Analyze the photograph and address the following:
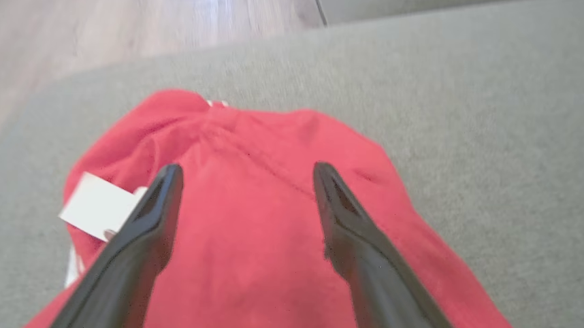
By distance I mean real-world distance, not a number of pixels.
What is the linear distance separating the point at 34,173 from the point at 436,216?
0.857ft

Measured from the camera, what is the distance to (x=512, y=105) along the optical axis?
230 millimetres

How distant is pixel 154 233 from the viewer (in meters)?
0.08

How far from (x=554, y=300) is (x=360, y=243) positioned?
0.14 m

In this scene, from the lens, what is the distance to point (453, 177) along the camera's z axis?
202 millimetres

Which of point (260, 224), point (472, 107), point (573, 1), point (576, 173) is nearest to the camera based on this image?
point (260, 224)

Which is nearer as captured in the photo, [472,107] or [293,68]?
[472,107]

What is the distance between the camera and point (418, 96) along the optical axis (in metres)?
0.24

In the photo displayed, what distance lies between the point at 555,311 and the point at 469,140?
9.6 cm

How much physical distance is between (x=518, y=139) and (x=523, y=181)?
1.17 inches

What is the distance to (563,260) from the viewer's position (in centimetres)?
17.5

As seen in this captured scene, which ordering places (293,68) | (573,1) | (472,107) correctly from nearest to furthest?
(472,107)
(293,68)
(573,1)

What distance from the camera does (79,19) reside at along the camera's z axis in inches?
38.21

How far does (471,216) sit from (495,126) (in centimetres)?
6.7

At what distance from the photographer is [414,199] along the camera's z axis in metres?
0.20

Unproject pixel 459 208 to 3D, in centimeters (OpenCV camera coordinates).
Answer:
(8.9, 2.4, 19.1)

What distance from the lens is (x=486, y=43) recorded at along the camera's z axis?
0.876 ft

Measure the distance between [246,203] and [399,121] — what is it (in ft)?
0.42

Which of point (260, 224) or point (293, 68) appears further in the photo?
point (293, 68)

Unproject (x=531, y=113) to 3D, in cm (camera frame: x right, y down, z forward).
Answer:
(15.1, -3.2, 22.6)

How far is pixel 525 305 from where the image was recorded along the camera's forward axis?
0.17 m

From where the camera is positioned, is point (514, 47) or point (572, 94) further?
point (514, 47)

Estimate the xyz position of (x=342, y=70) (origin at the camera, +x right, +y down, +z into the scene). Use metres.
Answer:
(0.037, -0.071, 0.255)
